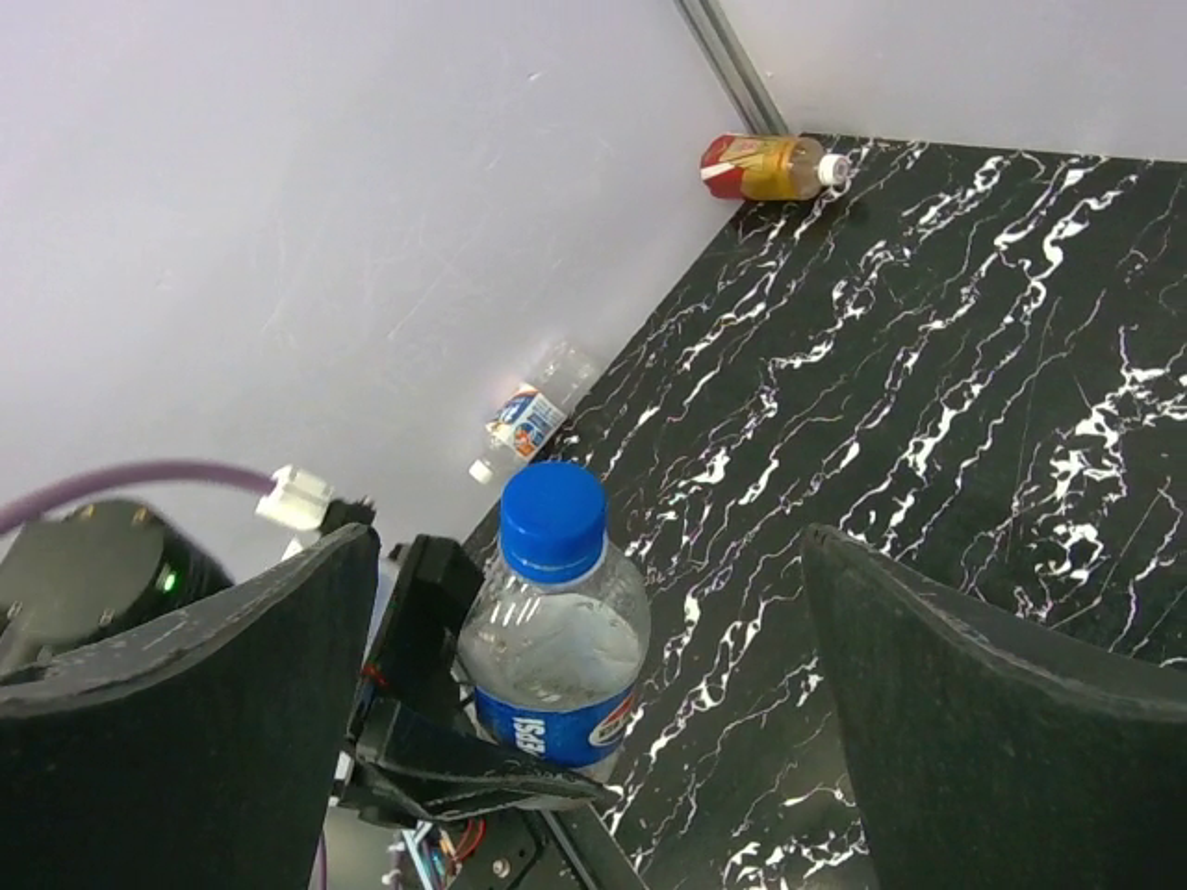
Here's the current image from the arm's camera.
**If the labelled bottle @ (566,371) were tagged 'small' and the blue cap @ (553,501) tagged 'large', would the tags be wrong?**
yes

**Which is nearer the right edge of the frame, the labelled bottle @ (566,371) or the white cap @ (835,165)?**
the white cap

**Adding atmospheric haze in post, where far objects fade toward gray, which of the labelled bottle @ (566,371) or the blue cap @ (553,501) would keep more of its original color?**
the blue cap

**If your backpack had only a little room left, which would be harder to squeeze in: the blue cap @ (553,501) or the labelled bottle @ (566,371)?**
the labelled bottle

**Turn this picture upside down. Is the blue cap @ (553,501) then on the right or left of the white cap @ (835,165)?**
right

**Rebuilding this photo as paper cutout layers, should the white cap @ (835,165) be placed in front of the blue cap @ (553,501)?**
no

